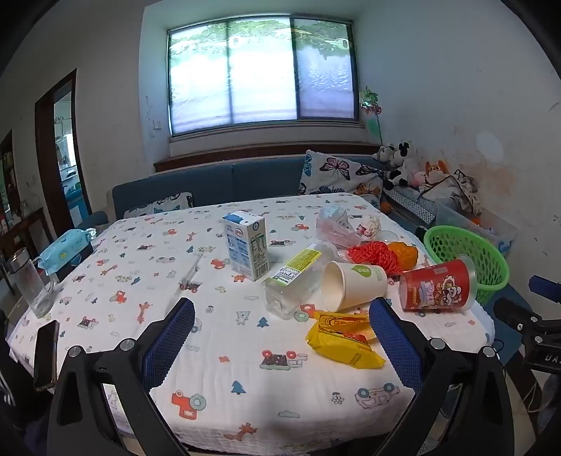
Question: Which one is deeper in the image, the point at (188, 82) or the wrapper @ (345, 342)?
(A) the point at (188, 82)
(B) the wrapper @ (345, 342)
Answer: A

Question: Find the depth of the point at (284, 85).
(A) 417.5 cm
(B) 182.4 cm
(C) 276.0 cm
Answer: B

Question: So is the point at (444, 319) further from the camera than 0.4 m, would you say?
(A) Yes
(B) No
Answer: B

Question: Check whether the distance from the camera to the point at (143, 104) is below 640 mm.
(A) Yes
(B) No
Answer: B

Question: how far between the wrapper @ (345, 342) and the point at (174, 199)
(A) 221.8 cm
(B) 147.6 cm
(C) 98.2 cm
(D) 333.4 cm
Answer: B

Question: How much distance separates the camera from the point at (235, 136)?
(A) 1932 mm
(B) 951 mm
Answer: A

